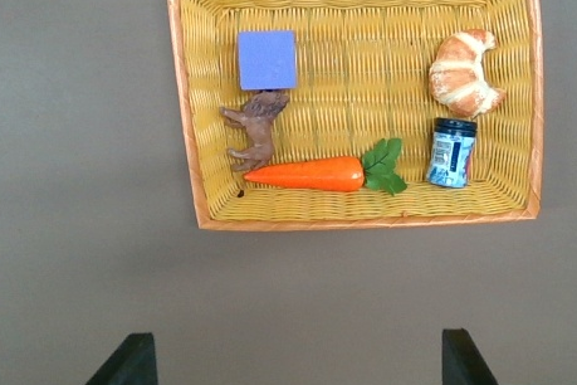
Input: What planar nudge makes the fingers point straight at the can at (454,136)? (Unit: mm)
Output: 154 right, 41 up
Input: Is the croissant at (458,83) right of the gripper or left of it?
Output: right
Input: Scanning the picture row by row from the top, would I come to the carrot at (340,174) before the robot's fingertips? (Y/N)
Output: Y
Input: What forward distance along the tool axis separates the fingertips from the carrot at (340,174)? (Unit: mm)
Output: 418
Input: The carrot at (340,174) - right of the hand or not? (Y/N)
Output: Y
